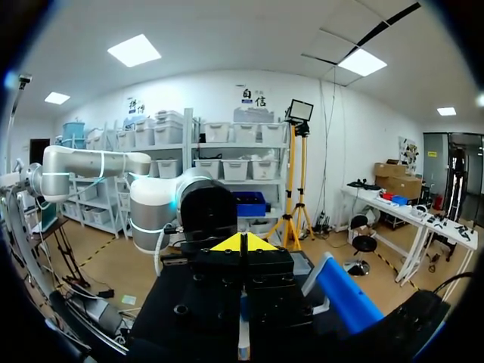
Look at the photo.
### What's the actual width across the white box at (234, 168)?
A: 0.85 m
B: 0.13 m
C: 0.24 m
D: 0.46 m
C

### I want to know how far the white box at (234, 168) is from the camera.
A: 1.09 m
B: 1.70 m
B

